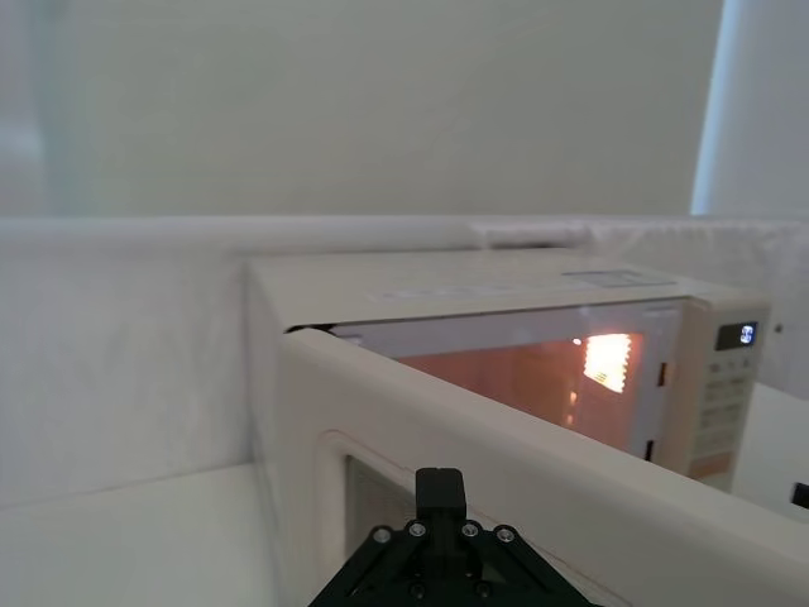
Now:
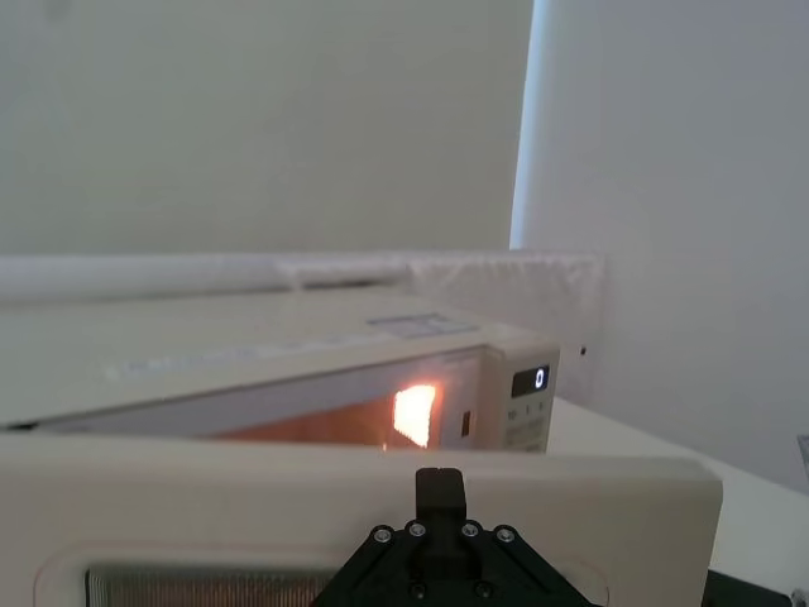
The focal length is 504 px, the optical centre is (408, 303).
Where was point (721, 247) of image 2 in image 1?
out of view
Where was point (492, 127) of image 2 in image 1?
[679, 83]
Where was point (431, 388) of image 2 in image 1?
[628, 337]
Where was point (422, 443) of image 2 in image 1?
[618, 389]
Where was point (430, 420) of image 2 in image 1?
[626, 368]
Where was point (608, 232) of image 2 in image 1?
out of view
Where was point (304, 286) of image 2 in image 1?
[491, 246]
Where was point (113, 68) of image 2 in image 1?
[334, 55]
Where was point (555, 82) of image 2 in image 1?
[759, 25]
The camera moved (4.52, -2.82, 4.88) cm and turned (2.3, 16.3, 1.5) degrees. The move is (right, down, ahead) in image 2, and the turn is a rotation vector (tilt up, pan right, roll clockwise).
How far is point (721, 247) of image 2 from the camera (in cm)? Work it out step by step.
Match in image 1: out of view, so can't triangulate
Depth ~ 91.2 cm
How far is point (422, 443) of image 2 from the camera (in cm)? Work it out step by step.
Match in image 1: (618, 389)
Lens distortion: small
Without the rotation = (618, 389) rotated by (-2.3, -16.3, -1.5) degrees = (467, 400)
Shift in x = 467 - 422 = 45 px
Pixels from centre = 467 - 408 = 59 px
Depth = (focal length * move right - pixels from centre * move ahead) / shift = (504 * 4.52 - 59 * 4.88) / 45 = (2278.08 - 287.92) / 45 = 1990.16 / 45 = 44.2 cm
